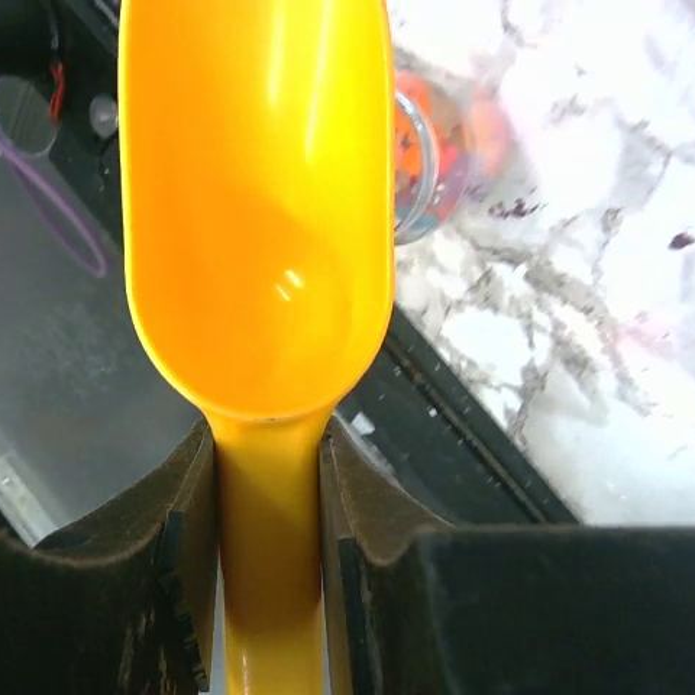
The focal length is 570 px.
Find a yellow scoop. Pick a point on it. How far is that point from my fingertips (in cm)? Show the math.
Where the fingertips would meet: at (276, 426), depth ≈ 14.9 cm
Yellow scoop: at (257, 102), depth ≈ 13.1 cm
Forward = object depth - fingertip depth = 13.1 - 14.9 = -1.8 cm
Right of the fingertips ≈ -0.4 cm
Down from the fingertips ≈ -7.8 cm
Total distance = √(forward² + right² + down²) = √((-1.8)² + (-0.4)² + (-7.8)²) = 8.0 cm
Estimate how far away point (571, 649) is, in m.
0.029
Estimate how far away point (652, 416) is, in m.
0.311
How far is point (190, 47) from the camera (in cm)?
12.5
